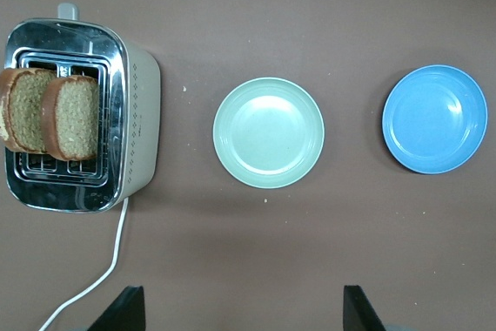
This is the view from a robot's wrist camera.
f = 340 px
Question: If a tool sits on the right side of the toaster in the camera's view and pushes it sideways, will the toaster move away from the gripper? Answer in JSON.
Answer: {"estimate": "yes"}

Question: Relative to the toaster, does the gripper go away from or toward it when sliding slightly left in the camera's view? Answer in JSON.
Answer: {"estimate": "toward"}

